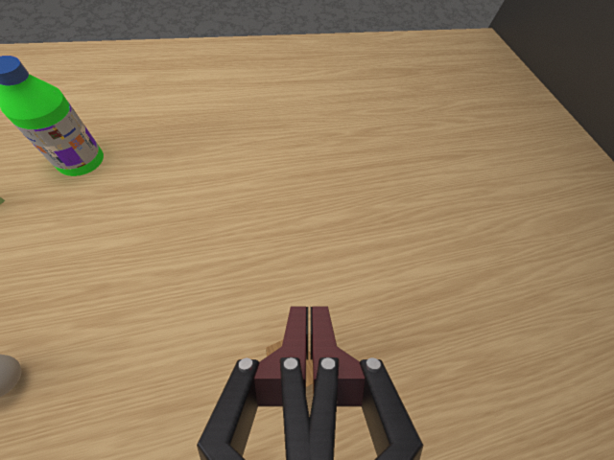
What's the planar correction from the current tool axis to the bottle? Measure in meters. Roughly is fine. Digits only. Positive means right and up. (-0.29, +0.06)
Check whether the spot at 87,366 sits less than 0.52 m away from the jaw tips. Yes
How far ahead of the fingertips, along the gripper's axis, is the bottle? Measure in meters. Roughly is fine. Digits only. 0.25
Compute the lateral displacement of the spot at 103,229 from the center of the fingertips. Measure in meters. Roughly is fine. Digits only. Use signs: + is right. -0.26
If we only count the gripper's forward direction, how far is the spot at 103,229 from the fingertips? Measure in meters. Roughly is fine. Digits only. 0.24
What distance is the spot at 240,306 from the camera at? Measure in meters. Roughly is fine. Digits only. 0.35
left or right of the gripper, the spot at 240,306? left
